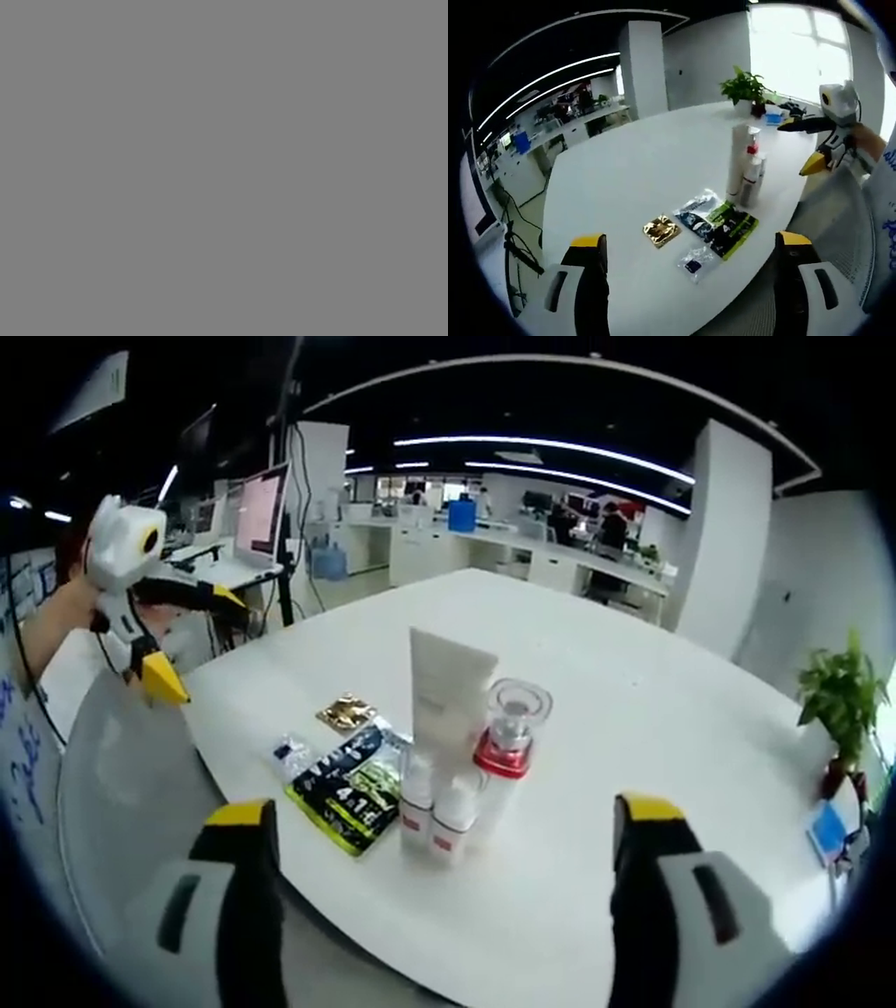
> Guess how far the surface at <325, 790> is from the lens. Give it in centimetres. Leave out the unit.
27.1
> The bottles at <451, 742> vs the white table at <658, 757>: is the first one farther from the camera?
no
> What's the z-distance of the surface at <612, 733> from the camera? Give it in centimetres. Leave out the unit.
38.5
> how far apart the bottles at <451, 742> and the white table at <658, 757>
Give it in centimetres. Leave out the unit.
35.4
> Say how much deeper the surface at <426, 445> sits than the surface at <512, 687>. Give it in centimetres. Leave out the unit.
426.2
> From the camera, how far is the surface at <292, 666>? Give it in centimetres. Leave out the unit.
46.5
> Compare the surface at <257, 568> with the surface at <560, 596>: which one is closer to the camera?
surface at <257, 568>
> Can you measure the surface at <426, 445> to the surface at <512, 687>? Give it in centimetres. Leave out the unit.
607.1
